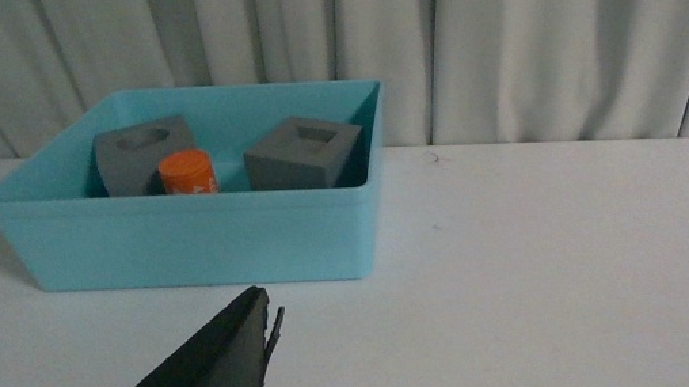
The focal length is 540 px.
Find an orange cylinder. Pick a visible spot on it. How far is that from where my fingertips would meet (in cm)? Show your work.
Where the fingertips would meet: at (463, 291), depth ≈ 10.0 cm
Orange cylinder: at (187, 171), depth ≈ 49.4 cm
Ahead = object depth − fingertip depth = 49.4 − 10.0 = 39.4 cm
Right of the fingertips ≈ -22.2 cm
Down from the fingertips ≈ -2.0 cm
Straight-line distance = √(ahead² + right² + down²) = √(39.4² + (-22.2)² + (-2.0)²) = 45.3 cm
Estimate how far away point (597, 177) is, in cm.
63.8
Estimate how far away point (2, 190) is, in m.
0.451
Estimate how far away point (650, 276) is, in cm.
49.1
